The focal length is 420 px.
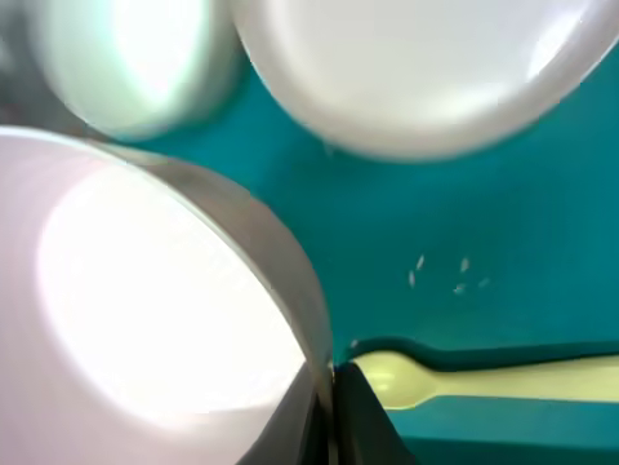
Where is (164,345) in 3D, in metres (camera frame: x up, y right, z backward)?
(-0.039, -0.050, -0.147)

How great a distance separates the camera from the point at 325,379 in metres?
0.083

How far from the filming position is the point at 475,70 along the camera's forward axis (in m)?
0.174

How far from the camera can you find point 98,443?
0.452ft

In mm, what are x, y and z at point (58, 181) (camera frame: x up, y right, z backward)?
(15, -76, -129)

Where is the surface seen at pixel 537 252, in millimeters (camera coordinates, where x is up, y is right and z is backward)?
(-9, 101, -180)

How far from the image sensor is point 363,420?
2.59 inches

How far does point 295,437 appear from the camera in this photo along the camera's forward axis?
0.062 meters

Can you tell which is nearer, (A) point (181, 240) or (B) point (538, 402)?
(A) point (181, 240)

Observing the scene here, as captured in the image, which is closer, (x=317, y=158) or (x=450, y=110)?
(x=450, y=110)

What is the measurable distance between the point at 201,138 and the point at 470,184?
14.9 cm

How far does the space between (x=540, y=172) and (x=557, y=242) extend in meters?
0.031

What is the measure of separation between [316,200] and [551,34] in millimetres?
126

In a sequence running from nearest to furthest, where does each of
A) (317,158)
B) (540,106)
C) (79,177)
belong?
(79,177), (540,106), (317,158)

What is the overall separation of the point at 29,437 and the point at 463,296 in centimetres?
17.6

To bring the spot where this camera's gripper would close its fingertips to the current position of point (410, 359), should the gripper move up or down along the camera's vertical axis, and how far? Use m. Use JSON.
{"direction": "down", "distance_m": 0.029}

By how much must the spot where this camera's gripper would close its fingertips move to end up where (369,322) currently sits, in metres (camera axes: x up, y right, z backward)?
(-0.013, 0.028, -0.125)

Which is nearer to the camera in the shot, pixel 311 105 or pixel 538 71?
pixel 538 71

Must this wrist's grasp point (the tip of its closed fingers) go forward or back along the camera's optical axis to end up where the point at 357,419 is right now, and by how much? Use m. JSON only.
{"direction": "back", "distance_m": 0.029}

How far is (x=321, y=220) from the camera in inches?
8.69

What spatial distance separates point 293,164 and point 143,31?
0.115 meters

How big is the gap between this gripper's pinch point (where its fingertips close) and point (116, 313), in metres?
0.087

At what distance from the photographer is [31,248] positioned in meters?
0.137

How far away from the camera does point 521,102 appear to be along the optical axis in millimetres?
163

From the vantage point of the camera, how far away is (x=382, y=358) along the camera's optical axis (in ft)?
0.685

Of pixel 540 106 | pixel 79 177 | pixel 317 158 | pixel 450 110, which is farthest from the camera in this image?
pixel 317 158

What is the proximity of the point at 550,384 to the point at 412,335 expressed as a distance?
0.212 ft
